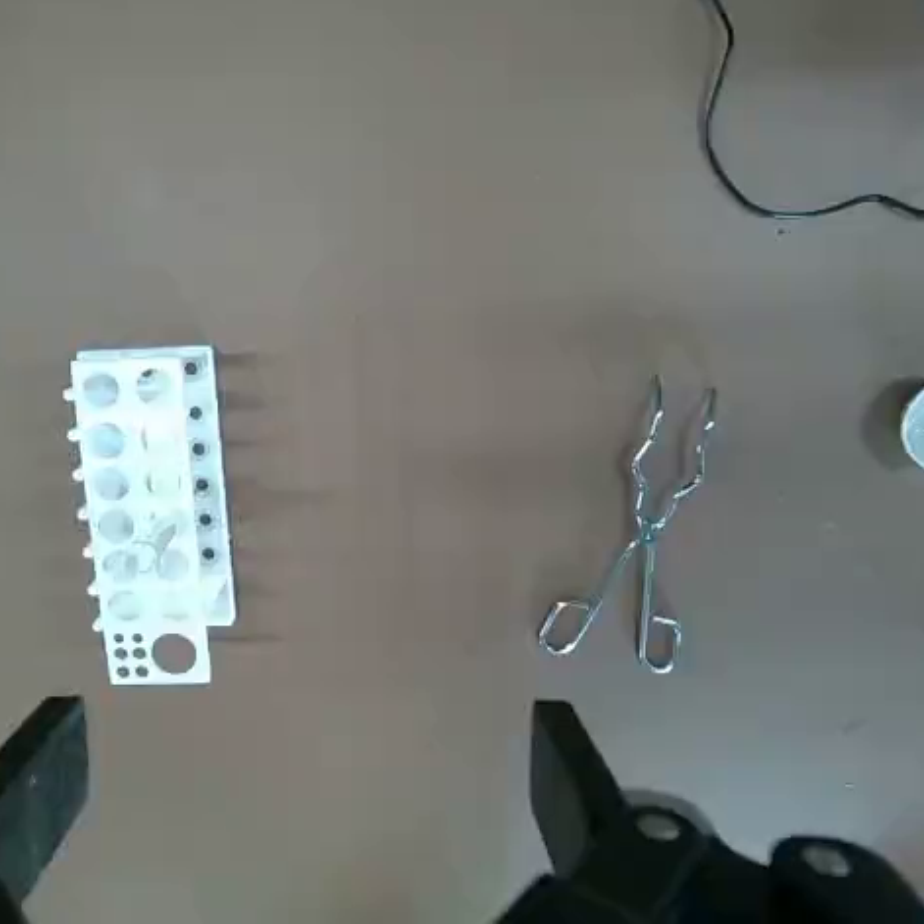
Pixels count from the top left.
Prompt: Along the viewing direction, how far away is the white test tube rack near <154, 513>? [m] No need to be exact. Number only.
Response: 0.49

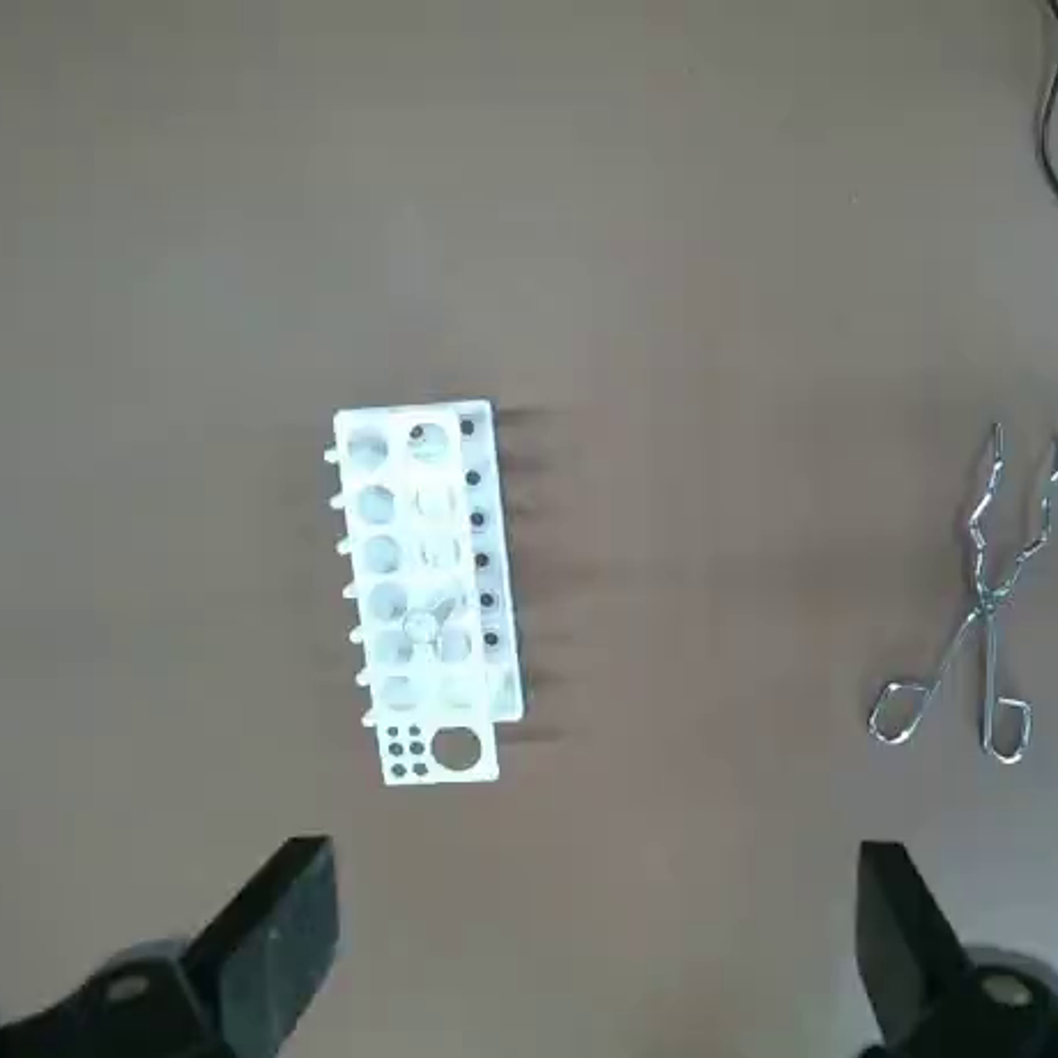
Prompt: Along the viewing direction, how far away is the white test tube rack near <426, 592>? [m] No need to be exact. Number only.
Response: 0.51

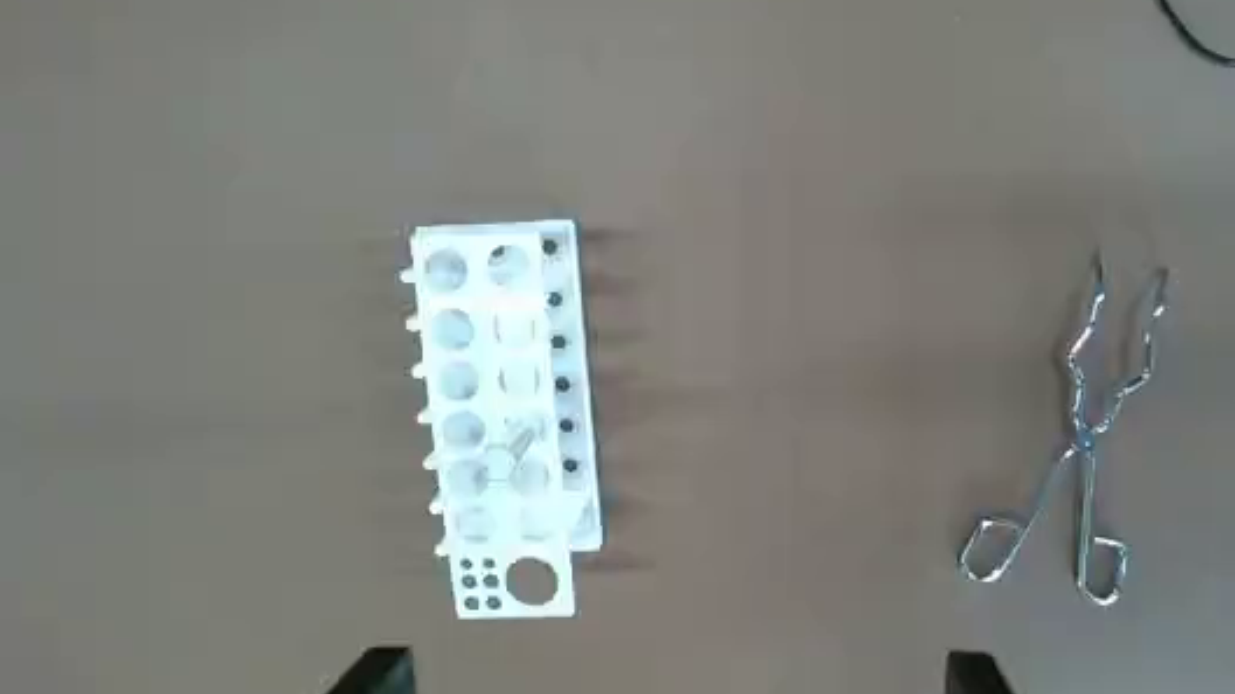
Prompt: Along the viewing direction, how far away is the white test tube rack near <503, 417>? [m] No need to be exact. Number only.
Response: 0.50

